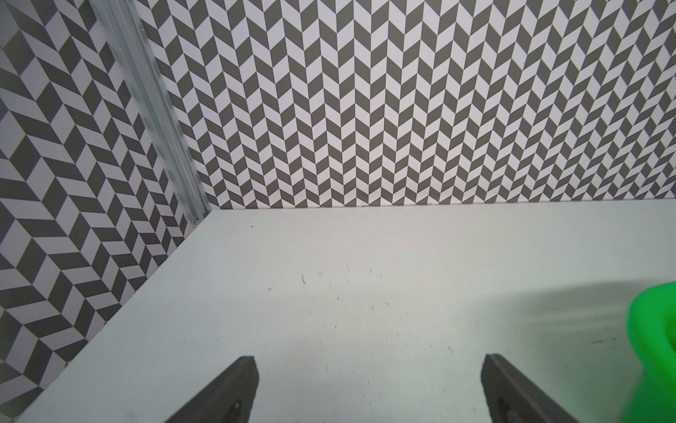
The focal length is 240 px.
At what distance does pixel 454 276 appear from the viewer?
30.8cm

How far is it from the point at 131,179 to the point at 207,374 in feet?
0.936

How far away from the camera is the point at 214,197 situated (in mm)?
467

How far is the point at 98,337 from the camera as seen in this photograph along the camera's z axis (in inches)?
9.53

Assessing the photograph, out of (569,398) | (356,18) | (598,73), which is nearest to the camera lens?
(569,398)

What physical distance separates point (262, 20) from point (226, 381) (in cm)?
42.0

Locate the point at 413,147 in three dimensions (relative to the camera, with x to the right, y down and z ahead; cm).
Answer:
(11.9, -12.8, 44.5)

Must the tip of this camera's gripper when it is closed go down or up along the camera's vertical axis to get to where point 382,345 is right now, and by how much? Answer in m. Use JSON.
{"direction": "down", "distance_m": 0.065}

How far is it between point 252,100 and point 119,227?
0.257 metres

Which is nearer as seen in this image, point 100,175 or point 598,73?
point 100,175

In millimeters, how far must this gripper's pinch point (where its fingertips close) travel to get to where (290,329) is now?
174

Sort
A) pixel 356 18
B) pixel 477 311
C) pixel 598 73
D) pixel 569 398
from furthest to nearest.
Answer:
1. pixel 598 73
2. pixel 356 18
3. pixel 477 311
4. pixel 569 398

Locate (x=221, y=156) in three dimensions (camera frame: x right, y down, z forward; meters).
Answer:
(-0.236, -0.109, 0.433)

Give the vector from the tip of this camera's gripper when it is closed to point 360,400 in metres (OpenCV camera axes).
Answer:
(0.008, 0.088, 0.099)

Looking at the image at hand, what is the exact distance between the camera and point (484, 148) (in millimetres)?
451

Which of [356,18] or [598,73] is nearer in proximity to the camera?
[356,18]

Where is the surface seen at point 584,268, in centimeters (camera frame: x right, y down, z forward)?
(31.4, 6.0, 31.7)

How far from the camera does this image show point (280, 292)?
0.289 metres

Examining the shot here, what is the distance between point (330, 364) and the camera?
0.220 meters

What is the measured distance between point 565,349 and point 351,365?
202 millimetres

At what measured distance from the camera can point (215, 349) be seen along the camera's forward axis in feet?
0.766

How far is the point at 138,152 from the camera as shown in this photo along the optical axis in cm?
34.6

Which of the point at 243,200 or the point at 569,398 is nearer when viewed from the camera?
the point at 569,398

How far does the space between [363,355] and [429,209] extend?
301 mm

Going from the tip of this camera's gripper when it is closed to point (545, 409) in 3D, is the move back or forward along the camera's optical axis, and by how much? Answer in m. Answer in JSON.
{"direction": "back", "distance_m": 0.035}

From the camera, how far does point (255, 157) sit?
0.439m

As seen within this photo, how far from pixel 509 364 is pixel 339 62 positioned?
0.407 m
